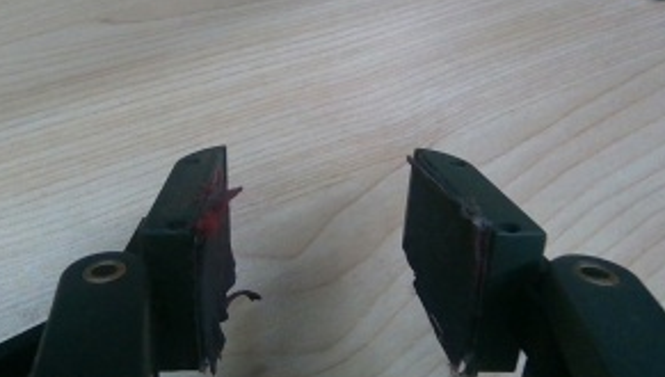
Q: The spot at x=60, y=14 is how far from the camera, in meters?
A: 0.167 meters
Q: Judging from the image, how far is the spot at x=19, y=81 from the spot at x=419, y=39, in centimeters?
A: 13.9 centimeters
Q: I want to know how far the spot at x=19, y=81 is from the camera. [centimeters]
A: 14.9 centimeters
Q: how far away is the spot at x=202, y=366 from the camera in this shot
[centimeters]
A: 7.7 centimeters
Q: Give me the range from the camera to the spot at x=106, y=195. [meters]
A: 0.133 meters
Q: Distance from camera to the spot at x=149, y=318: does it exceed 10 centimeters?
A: no
